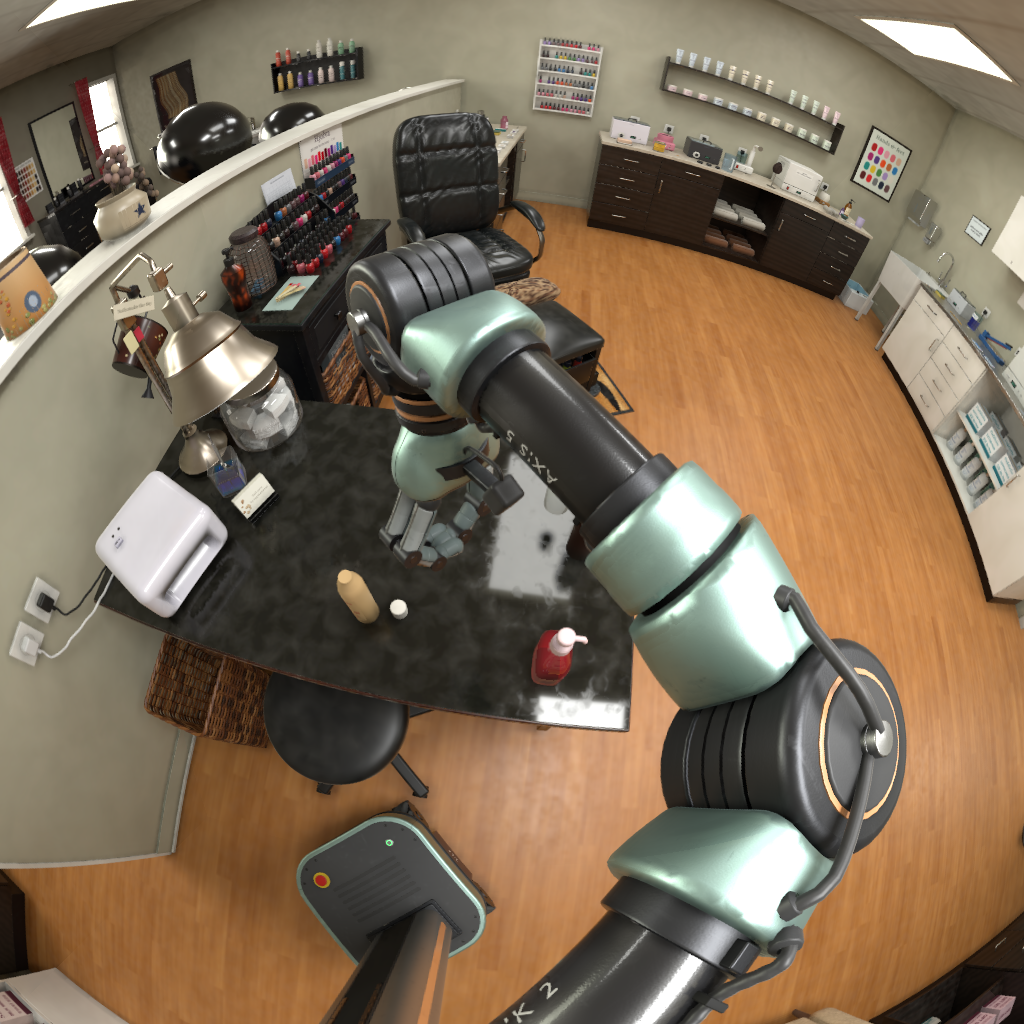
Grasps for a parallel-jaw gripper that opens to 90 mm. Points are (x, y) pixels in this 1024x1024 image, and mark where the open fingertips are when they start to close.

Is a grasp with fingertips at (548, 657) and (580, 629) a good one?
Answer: Yes

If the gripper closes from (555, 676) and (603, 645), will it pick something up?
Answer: No

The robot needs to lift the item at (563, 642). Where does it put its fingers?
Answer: [[549, 626], [585, 659]]

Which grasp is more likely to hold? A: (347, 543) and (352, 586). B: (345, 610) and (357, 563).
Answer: B

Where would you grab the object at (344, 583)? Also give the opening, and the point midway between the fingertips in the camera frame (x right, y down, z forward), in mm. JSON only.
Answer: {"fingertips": [[335, 598], [368, 577]], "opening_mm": 61, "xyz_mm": [-245, 116, 653]}

